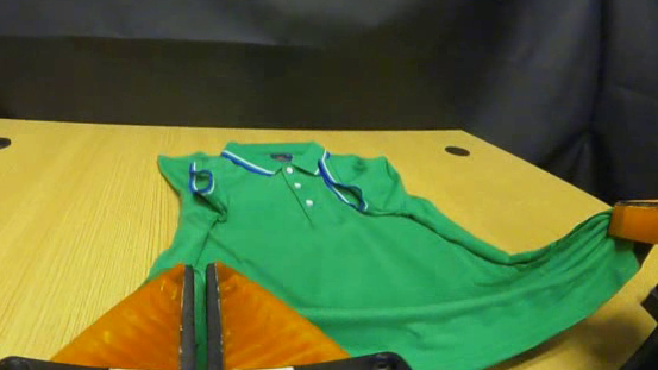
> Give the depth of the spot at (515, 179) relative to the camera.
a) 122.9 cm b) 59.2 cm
b) 59.2 cm
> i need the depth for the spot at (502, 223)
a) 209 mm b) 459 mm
b) 459 mm
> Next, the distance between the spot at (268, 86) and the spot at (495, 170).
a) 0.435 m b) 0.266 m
a) 0.435 m
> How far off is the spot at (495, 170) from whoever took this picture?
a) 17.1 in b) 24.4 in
b) 24.4 in
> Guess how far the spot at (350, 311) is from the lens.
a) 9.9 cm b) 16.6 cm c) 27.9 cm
c) 27.9 cm
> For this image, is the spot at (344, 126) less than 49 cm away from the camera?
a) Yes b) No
b) No
